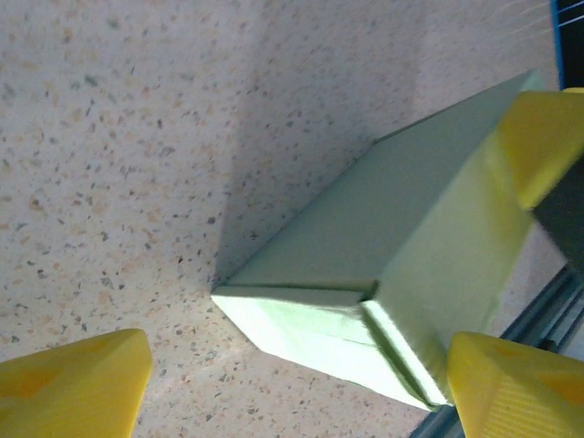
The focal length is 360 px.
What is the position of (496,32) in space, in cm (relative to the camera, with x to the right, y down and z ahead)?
(21.4, -19.4, 36.6)

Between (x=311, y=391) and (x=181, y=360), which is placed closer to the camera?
(x=181, y=360)

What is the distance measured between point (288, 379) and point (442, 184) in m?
0.134

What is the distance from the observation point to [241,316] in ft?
0.515

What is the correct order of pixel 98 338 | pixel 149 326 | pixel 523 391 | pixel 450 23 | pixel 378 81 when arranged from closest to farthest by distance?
pixel 523 391
pixel 98 338
pixel 149 326
pixel 378 81
pixel 450 23

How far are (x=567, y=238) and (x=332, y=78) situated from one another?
160 millimetres

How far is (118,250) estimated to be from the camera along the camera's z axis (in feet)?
0.467

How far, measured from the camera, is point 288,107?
0.197 meters

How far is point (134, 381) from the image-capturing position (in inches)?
3.43

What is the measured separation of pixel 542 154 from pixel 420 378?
0.073 metres

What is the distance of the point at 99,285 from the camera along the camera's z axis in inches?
5.42

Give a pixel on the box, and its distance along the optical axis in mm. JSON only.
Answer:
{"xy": [310, 319], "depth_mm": 112}

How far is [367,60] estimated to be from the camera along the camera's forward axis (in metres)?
0.239

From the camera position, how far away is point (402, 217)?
113 mm

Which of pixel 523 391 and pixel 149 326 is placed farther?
pixel 149 326

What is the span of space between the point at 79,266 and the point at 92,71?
0.250 ft

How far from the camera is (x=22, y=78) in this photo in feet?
0.410

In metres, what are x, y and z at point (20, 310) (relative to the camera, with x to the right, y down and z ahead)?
(-0.095, 0.032, 0.123)
